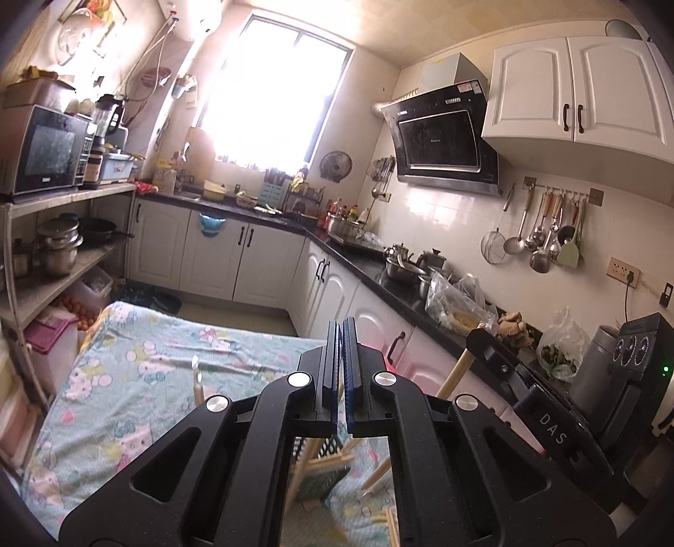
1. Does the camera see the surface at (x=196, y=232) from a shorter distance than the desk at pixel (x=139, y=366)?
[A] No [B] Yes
[A]
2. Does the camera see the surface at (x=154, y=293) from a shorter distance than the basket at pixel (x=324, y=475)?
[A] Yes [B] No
[B]
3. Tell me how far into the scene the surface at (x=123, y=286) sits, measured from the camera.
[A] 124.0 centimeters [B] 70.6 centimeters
[A]
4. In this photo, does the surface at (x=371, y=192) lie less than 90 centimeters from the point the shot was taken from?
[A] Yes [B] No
[B]
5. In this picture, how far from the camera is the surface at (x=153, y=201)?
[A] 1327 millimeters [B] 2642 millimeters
[A]
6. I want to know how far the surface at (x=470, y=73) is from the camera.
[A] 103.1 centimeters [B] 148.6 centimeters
[A]
